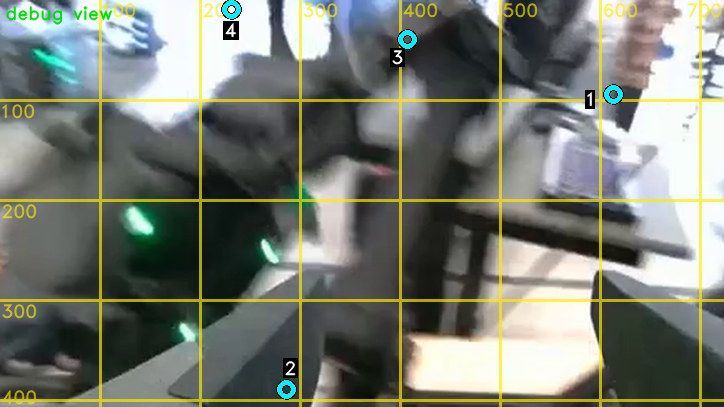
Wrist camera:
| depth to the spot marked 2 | 0.3 feet. |
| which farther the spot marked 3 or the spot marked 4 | The spot marked 4. |
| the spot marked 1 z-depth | 14.9 feet. |
